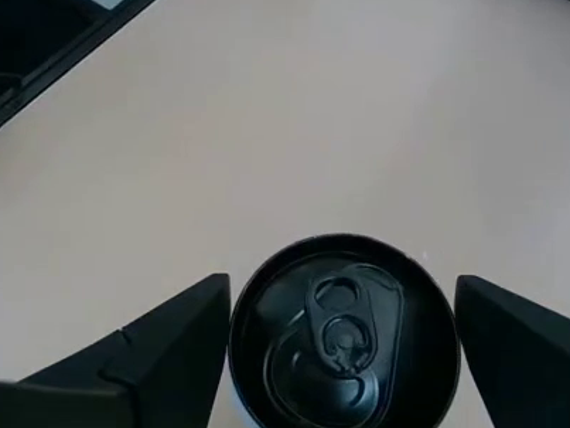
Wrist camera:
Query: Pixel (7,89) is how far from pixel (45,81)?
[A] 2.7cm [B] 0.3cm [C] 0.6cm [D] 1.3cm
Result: [A]
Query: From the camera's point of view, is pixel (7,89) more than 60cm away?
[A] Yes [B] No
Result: [B]
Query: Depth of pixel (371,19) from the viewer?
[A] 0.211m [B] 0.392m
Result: [B]
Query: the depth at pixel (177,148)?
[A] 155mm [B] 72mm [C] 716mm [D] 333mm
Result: [D]
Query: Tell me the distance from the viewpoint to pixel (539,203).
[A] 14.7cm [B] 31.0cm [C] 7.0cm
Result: [B]
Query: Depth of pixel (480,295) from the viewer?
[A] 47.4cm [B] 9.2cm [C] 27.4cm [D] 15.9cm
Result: [B]
